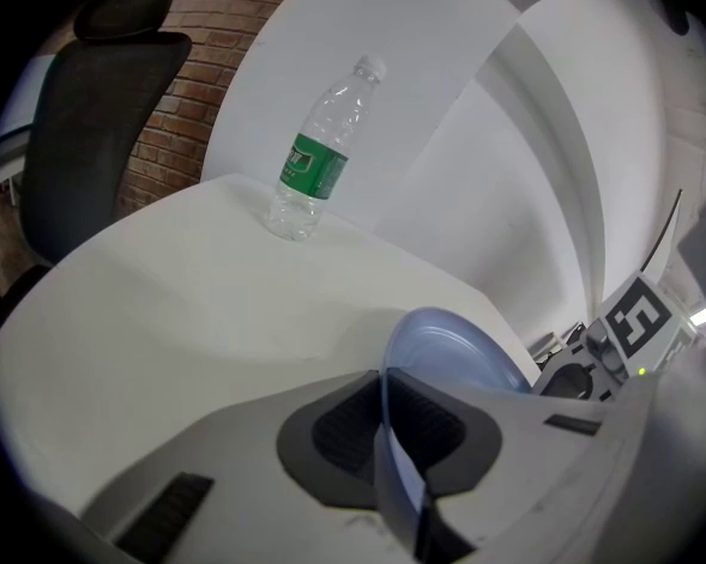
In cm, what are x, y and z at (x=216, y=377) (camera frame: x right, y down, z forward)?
(-7.9, 5.4, 8.4)

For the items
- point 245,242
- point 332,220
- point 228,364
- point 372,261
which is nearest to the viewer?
point 228,364

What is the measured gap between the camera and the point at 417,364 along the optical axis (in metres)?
0.147

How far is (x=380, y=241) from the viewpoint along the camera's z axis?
392 mm

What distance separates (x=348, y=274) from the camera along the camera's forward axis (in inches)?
9.04

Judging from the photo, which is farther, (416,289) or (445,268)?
(445,268)

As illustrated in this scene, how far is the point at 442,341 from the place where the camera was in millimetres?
175

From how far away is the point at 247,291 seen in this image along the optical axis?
139mm

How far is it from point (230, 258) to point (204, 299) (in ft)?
0.176

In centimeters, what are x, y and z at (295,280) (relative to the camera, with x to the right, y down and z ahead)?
(-5.7, -0.1, 17.6)

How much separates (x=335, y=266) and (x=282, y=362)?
0.464ft

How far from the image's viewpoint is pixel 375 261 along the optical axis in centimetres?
30.1

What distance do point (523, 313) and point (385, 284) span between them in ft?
4.553

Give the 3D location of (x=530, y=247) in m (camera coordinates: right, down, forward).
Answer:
(0.886, -0.177, 0.655)

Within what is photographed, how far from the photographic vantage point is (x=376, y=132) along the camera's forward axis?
28.4 cm

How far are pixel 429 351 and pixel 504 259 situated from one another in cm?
86.0

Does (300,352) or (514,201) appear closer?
(300,352)

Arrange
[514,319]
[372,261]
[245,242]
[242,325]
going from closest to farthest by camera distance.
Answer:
[242,325], [245,242], [372,261], [514,319]

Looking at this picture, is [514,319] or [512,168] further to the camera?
[514,319]

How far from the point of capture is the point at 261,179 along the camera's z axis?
33.1 cm

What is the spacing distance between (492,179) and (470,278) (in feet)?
1.484

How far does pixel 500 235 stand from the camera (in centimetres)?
62.2

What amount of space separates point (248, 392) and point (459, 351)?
0.664 feet
